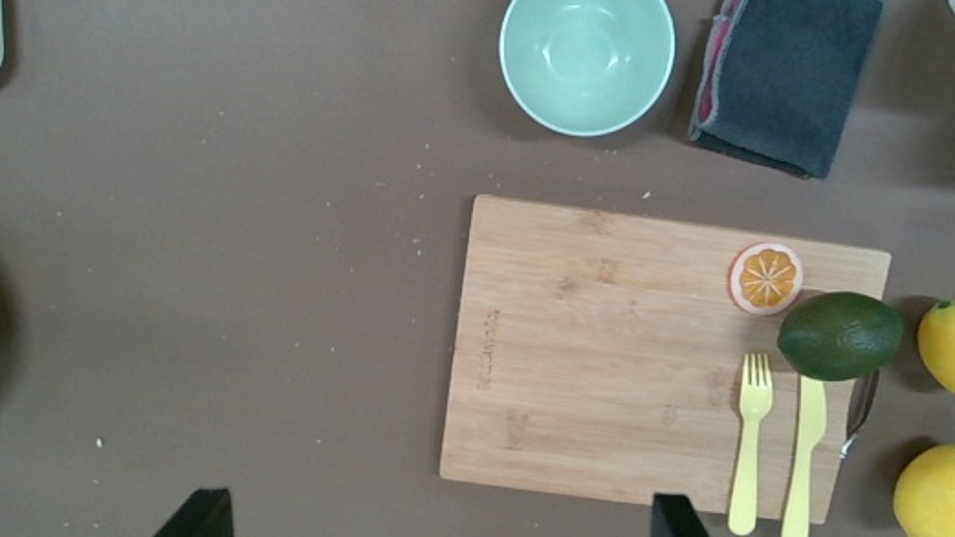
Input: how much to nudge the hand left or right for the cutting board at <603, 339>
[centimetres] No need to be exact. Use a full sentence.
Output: To line the gripper up with the cutting board at <603, 339>, it needs to move 10 cm right.
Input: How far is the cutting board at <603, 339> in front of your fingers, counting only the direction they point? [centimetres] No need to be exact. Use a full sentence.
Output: The approach-axis offset between the TCP and the cutting board at <603, 339> is 40 cm.
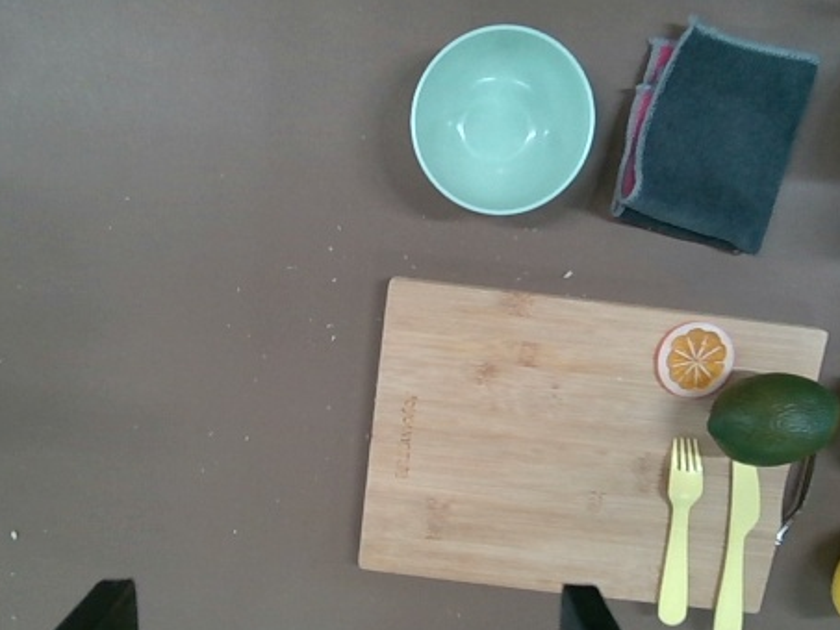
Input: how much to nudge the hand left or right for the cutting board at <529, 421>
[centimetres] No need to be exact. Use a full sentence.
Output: To line the gripper up with the cutting board at <529, 421>, it needs to move 11 cm right.
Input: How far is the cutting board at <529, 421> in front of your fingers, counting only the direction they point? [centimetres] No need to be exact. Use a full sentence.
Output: The approach-axis offset between the TCP and the cutting board at <529, 421> is 38 cm.
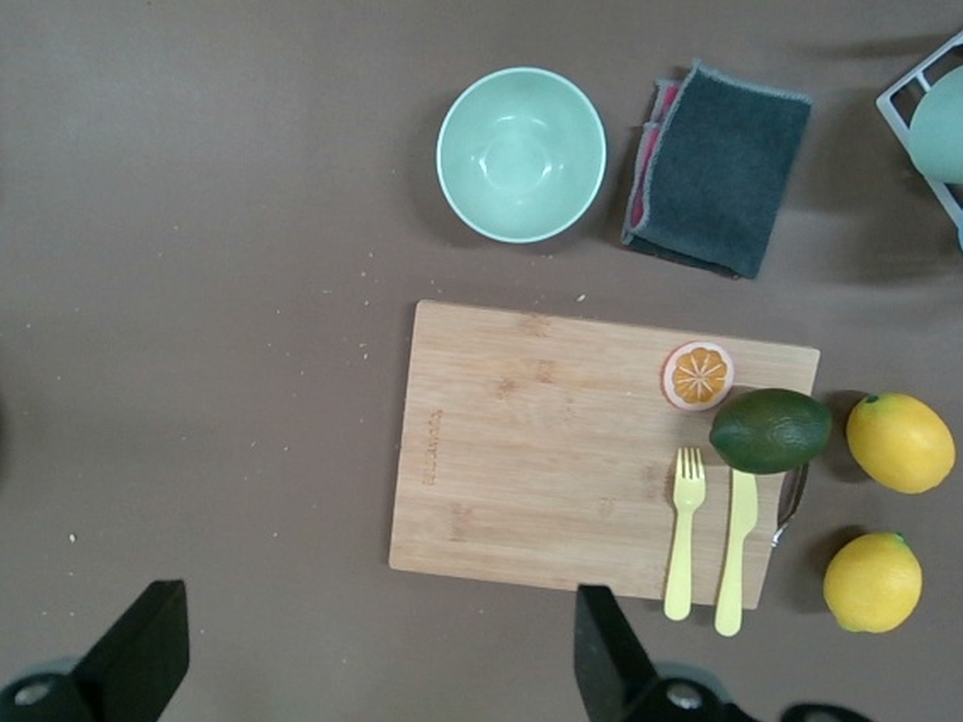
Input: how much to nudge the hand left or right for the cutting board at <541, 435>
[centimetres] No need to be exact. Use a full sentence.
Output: To line the gripper up with the cutting board at <541, 435>, it needs to move 11 cm right.
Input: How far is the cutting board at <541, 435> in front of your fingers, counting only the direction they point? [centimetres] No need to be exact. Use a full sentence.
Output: The approach-axis offset between the TCP and the cutting board at <541, 435> is 38 cm.
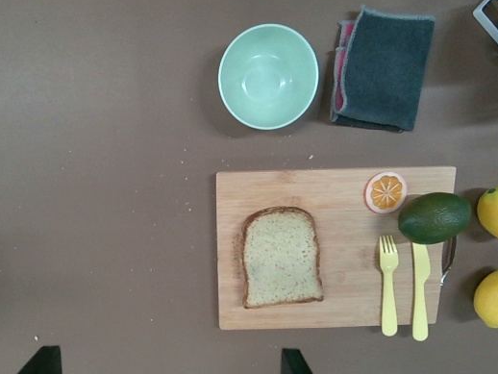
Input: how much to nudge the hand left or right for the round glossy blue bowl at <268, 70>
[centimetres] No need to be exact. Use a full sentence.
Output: To line the gripper up with the round glossy blue bowl at <268, 70>, it needs to move 10 cm right.
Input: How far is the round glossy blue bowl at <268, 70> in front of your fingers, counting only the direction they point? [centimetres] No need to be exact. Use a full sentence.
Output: The approach-axis offset between the TCP and the round glossy blue bowl at <268, 70> is 34 cm.
